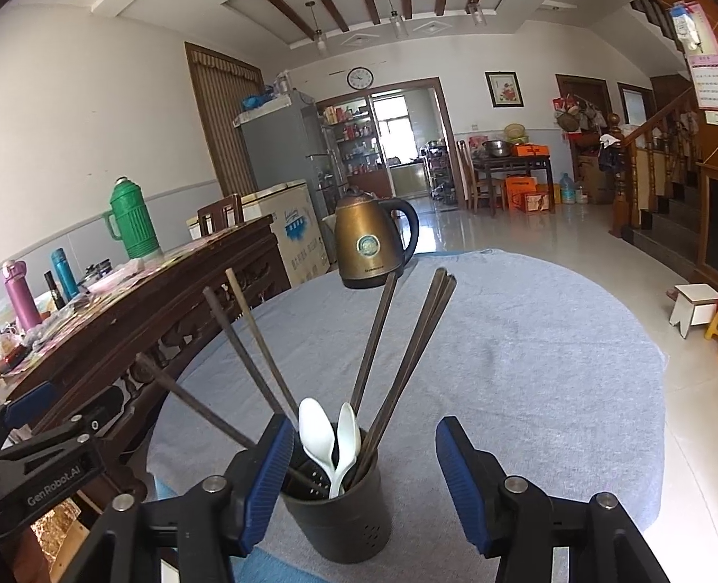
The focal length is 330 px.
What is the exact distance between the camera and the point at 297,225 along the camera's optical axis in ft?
7.827

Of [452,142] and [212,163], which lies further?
[452,142]

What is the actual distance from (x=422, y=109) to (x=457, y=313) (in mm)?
4626

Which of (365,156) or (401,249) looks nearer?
(401,249)

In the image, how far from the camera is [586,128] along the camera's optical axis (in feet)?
11.872

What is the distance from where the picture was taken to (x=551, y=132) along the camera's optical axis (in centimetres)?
377.9

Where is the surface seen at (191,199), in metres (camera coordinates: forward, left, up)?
(2.097, 1.214, 0.714)

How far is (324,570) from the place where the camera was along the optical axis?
0.191m

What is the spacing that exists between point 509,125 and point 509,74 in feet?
2.754

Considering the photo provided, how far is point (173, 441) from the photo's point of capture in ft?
1.289

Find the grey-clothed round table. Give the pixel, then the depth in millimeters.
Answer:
[541,386], 337 millimeters

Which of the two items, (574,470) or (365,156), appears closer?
(574,470)

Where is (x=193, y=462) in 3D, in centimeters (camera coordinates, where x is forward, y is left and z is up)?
(34.6, 22.3, -21.8)

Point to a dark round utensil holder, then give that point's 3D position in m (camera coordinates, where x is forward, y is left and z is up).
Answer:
(345, 518), at (0.174, 0.009, -0.146)

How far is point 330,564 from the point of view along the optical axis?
0.645 ft

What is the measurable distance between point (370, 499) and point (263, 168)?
323.3 cm

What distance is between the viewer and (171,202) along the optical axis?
6.173 feet

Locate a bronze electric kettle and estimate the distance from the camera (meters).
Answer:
(374, 243), 0.723 meters

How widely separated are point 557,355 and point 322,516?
36.7 centimetres

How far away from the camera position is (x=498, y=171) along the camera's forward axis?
12.323 feet
